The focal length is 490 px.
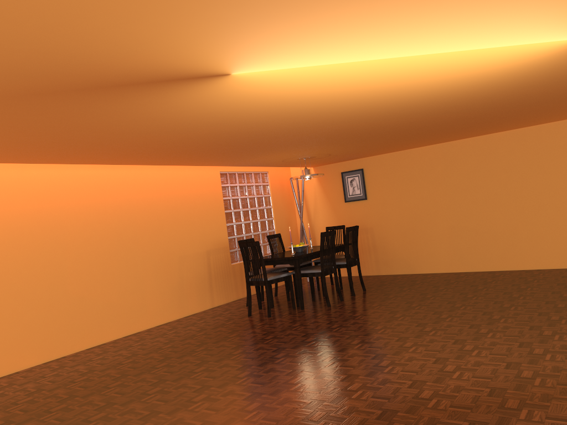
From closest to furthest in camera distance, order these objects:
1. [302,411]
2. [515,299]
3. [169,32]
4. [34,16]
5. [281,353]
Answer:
[34,16]
[169,32]
[302,411]
[281,353]
[515,299]

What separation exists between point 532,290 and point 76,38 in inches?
182

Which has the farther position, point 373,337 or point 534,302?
point 534,302

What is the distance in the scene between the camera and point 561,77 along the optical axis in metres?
3.28

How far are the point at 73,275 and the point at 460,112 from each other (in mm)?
3823

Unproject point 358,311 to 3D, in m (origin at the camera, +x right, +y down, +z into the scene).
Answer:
(0.74, 0.98, 4.85)

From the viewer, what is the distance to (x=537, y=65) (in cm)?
287

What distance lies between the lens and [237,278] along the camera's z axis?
6.56 metres

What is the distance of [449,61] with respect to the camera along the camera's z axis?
2536 mm

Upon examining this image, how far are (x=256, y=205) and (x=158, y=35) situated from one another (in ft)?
17.7

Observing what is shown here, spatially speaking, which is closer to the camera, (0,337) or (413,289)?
(0,337)

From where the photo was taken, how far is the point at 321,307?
17.2 ft

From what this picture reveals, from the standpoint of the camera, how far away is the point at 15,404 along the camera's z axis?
329 cm

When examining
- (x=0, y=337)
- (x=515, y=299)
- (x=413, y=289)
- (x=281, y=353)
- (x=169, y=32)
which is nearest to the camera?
(x=169, y=32)

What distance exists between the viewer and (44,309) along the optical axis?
14.5 feet

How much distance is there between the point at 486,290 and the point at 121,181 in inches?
157

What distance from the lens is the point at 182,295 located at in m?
5.75

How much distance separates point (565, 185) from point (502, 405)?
13.8ft

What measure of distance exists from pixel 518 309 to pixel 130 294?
147 inches

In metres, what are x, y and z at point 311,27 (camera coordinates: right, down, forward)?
(0.10, -0.69, 1.84)

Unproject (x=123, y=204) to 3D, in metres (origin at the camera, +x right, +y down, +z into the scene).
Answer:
(-1.70, -0.09, 5.21)

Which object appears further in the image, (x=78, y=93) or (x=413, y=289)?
(x=413, y=289)

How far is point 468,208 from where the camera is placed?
632 centimetres
